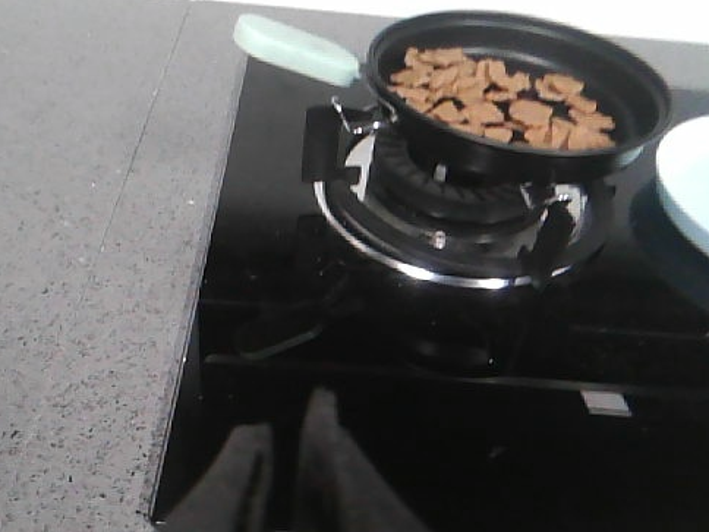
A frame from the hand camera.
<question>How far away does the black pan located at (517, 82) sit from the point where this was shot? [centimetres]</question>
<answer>42.7 centimetres</answer>
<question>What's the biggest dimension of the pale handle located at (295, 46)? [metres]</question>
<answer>0.065 metres</answer>
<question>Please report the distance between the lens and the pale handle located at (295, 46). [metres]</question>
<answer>0.345 metres</answer>
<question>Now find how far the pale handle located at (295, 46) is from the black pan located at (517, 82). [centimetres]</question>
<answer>15.5 centimetres</answer>
